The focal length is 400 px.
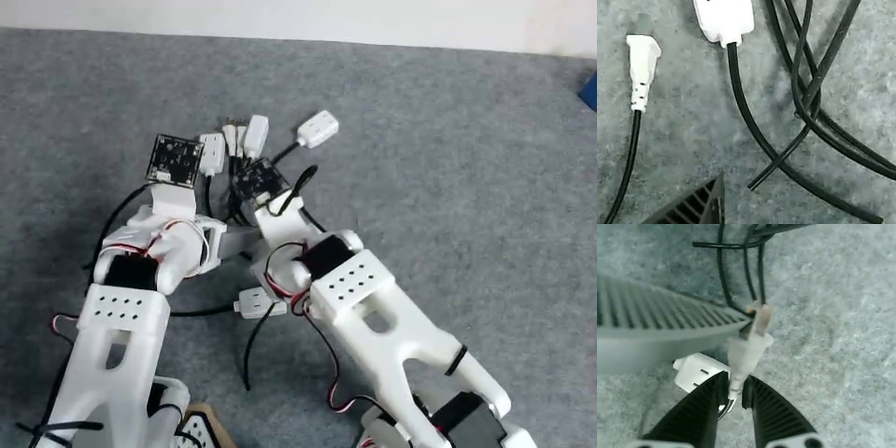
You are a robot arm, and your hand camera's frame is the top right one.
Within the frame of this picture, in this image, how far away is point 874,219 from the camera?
18.6 cm

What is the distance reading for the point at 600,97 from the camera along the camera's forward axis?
22.2cm

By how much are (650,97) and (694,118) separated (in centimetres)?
2.8

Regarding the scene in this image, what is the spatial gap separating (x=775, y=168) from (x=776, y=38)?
0.249 ft

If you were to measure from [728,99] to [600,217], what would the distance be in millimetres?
90

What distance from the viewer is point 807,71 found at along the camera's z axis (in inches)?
8.42

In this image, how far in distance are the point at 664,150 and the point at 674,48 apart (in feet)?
0.196

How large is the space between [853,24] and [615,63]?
13.5 centimetres

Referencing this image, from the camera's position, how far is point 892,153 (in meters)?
0.197

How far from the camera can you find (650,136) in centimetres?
21.2

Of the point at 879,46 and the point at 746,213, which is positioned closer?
the point at 746,213

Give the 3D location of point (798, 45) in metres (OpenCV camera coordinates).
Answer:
(0.026, -0.034, 0.206)

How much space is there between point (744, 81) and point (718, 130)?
0.100 feet

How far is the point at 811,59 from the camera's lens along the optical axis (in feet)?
0.691

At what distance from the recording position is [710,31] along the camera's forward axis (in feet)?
0.702

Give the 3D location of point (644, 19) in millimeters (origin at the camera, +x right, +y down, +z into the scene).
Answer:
(-59, -54, 233)

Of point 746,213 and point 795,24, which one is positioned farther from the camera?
point 795,24

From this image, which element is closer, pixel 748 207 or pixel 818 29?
pixel 748 207

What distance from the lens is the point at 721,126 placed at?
21.0 cm

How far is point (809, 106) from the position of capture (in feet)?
0.665

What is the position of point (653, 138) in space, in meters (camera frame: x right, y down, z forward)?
(-0.049, 0.014, 0.211)
